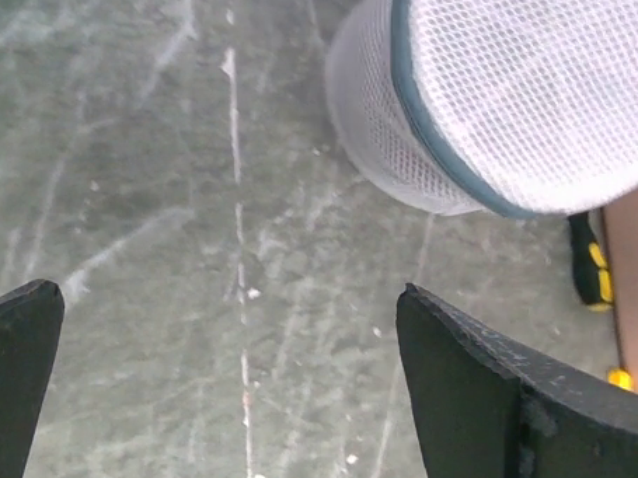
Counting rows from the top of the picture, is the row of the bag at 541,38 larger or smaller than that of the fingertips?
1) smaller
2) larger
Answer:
1) smaller
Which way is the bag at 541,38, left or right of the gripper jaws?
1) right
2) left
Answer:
1) right
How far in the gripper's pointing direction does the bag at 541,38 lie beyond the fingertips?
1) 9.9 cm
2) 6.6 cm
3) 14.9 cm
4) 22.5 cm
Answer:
3) 14.9 cm
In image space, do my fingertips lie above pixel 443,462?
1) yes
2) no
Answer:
1) yes
